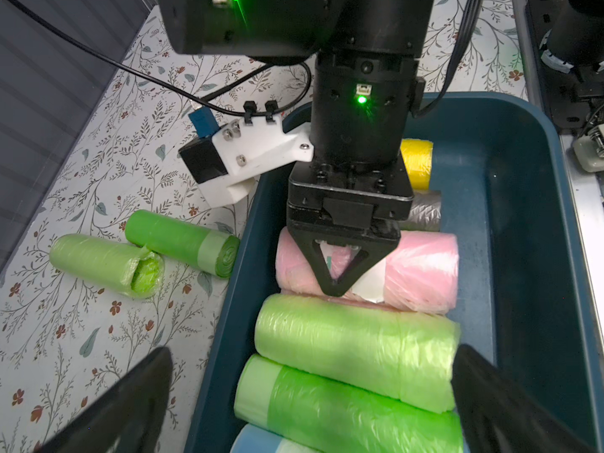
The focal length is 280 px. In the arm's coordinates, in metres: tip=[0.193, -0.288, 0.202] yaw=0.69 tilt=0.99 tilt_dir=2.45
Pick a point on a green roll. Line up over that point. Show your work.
Green roll: pixel (387, 351)
Spot straight below the gripper: (354, 360)
Offset right in the image ≈ 0.021 m
Offset up in the image ≈ 0.005 m
Image right, in the arm's axes = (cos(yaw), sin(yaw)) = (cos(0.69), sin(0.69)) = (0.771, 0.637)
Image up, in the arm's axes = (-sin(yaw), cos(yaw)) = (-0.637, 0.771)
Move = offset right × image right + offset up × image up = 0.021 × (0.771, 0.637) + 0.005 × (-0.637, 0.771) = (0.013, 0.017) m
Goal = tip + move = (0.193, -0.288) + (0.013, 0.017) = (0.206, -0.271) m
Length of the move = √(0.013² + 0.017²) = 0.021 m
Lined up already (within 0.02 m)? 0.021 ≥ 0.02, so no
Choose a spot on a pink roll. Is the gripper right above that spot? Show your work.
Pink roll: pixel (420, 288)
Spot straight below the gripper: (354, 360)
Offset right in the image ≈ 0.047 m
Offset up in the image ≈ 0.039 m
Image right, in the arm's axes = (cos(yaw), sin(yaw)) = (cos(0.69), sin(0.69)) = (0.771, 0.637)
Image up, in the arm's axes = (-sin(yaw), cos(yaw)) = (-0.637, 0.771)
Move = offset right × image right + offset up × image up = 0.047 × (0.771, 0.637) + 0.039 × (-0.637, 0.771) = (0.011, 0.060) m
Goal = tip + move = (0.193, -0.288) + (0.011, 0.060) = (0.204, -0.228) m
Length of the move = √(0.011² + 0.060²) = 0.061 m
Lined up (within 0.02 m)? 0.061 ≥ 0.02, so no
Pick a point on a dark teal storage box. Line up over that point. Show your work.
Dark teal storage box: pixel (522, 313)
Spot straight below the gripper: (354, 360)
Offset right in the image ≈ 0.125 m
Offset up in the image ≈ 0.030 m
Image right, in the arm's axes = (cos(yaw), sin(yaw)) = (cos(0.69), sin(0.69)) = (0.771, 0.637)
Image up, in the arm's axes = (-sin(yaw), cos(yaw)) = (-0.637, 0.771)
Move = offset right × image right + offset up × image up = 0.125 × (0.771, 0.637) + 0.030 × (-0.637, 0.771) = (0.077, 0.103) m
Goal = tip + move = (0.193, -0.288) + (0.077, 0.103) = (0.270, -0.185) m
Length of the move = √(0.077² + 0.103²) = 0.129 m
Lined up already (within 0.02 m)? 0.129 ≥ 0.02, so no
